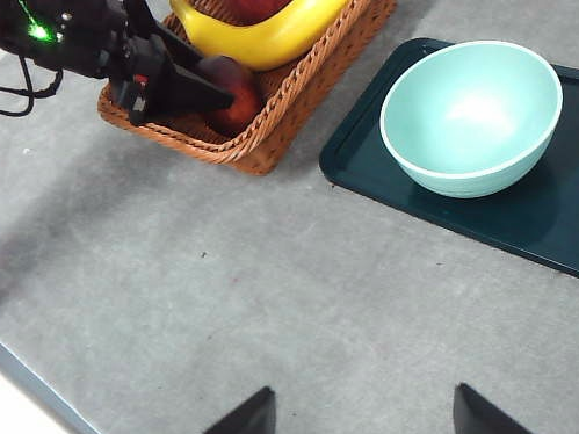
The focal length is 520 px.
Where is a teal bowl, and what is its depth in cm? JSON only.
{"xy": [470, 116], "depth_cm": 40.4}
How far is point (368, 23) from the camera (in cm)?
47.8
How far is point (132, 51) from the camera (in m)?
0.359
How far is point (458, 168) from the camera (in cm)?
39.4
